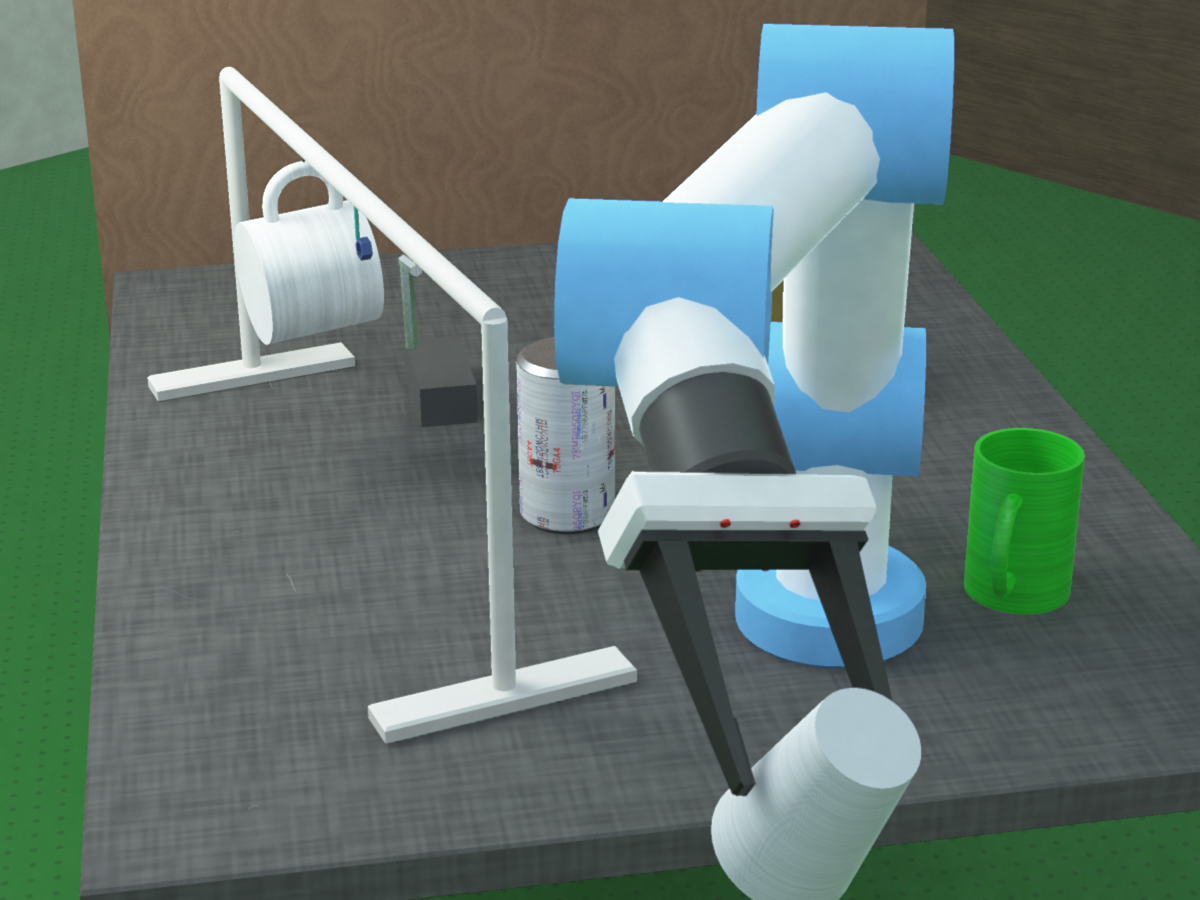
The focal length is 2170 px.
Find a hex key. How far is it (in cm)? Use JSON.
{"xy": [409, 300], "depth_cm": 131.6}
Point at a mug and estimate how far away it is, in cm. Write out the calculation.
Location: (1023, 520)
Opposite edges: (1013, 613), (1031, 429)
Apparent span = √((1031 - 1013)² + (613 - 429)²) = 185 px
Physical span ≈ 12.0 cm
Distance = focal length · physical span / apparent span = 2170 · 12.0 / 185 = 140.8 cm
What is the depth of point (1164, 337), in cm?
343.2
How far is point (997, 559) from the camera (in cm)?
133.1
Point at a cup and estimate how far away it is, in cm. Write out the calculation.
Location: (818, 800)
Opposite edges: (758, 761), (878, 833)
Apparent span = √((878 - 758)² + (833 - 761)²) = 140 px
Physical span ≈ 5.7 cm
Distance = focal length · physical span / apparent span = 2170 · 5.7 / 140 = 88.3 cm
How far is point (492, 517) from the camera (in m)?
1.232
